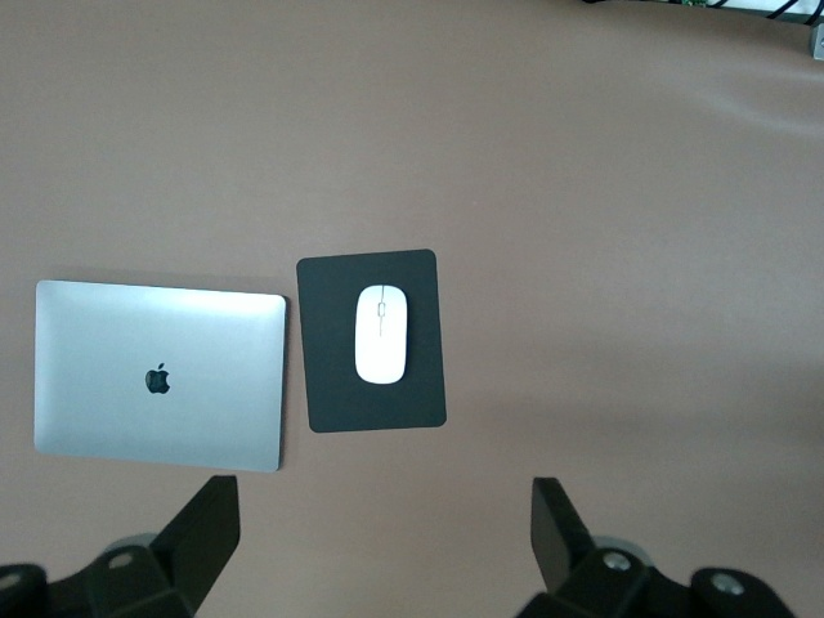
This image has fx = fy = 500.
pos of the mouse relative to cam, x right, y up, z backward, in cm
(-3.9, 1.3, -56.5)
With axes x right, y up, z backward, give the vector in cm that goes from the camera to the silver laptop.
(-31.3, -7.1, -58.9)
